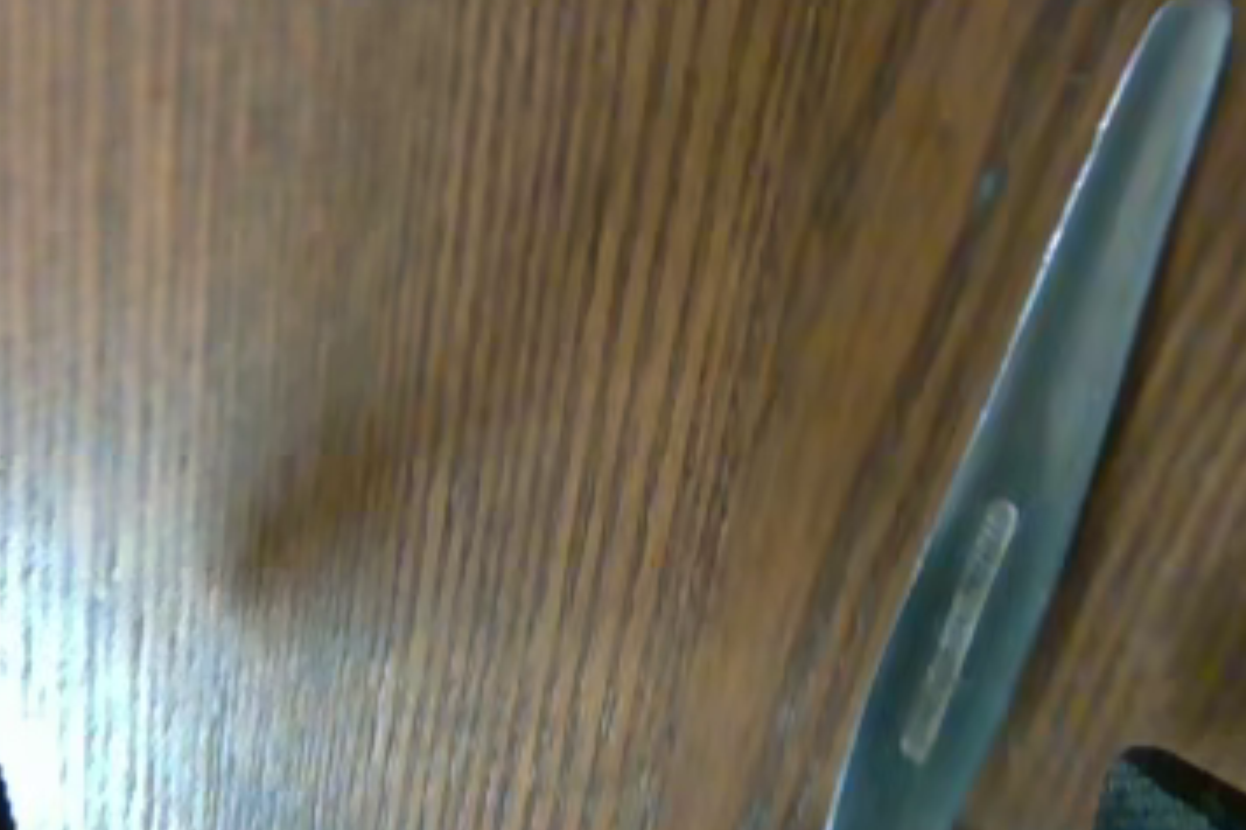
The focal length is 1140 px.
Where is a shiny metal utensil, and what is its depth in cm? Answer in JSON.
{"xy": [992, 558], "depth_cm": 9.2}
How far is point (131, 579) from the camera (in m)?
0.111
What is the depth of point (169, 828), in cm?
12.2
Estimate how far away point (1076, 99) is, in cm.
8.7
